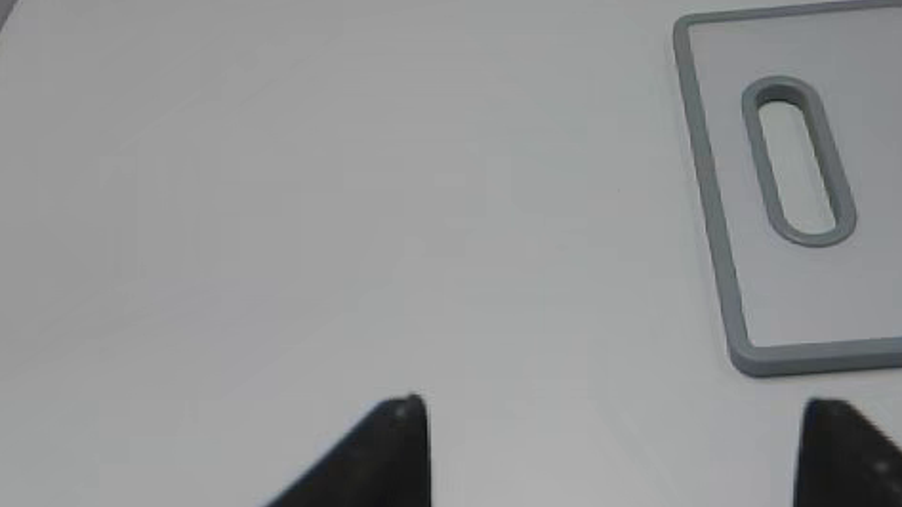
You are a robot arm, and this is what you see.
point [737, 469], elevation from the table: 0.0cm
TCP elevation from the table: 22.5cm
